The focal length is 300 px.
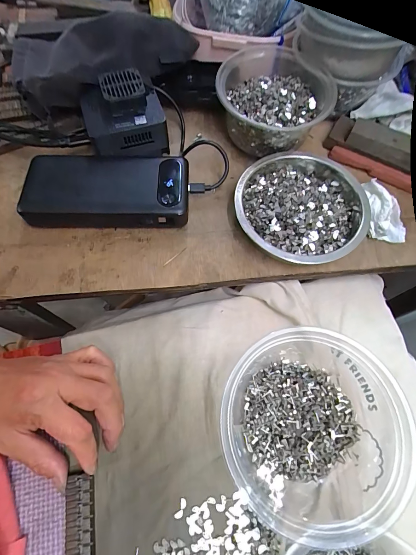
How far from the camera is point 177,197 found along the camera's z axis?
0.916 ft

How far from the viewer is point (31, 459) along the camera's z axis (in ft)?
0.717

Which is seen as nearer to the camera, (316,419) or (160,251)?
(316,419)

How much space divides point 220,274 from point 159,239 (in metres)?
0.070

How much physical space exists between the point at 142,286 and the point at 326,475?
0.714ft

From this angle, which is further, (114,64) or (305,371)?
(114,64)

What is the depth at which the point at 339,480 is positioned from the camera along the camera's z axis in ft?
0.787

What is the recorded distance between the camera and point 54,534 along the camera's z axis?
0.221 m

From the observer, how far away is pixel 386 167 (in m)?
0.318

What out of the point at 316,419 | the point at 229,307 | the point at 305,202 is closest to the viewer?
the point at 316,419

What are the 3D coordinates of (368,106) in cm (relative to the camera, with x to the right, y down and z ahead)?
(17.4, -18.6, 32.2)

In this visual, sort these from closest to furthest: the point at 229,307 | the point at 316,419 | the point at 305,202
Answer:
the point at 316,419 → the point at 305,202 → the point at 229,307

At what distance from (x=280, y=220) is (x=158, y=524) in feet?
0.855

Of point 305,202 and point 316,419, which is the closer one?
point 316,419

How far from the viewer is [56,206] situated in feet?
0.901

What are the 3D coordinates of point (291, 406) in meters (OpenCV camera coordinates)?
(0.070, 0.107, 0.247)

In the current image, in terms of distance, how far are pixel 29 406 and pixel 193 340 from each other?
0.135m

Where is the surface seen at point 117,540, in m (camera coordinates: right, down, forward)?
(-0.066, 0.192, 0.218)

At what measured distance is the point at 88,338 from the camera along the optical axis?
0.286 metres

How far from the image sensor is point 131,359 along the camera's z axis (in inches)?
10.78

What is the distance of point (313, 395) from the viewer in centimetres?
25.3

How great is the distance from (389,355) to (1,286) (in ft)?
1.206

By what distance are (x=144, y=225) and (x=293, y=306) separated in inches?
6.43
